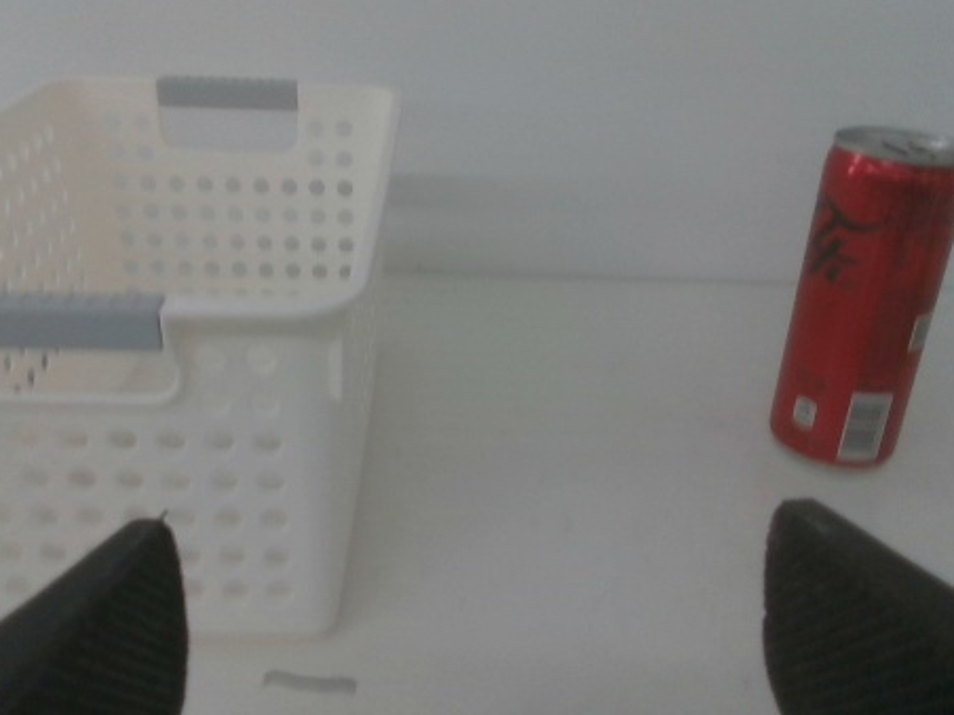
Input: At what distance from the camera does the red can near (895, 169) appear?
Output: Around 36.8cm.
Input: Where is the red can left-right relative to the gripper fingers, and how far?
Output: Just about 17.0cm right.
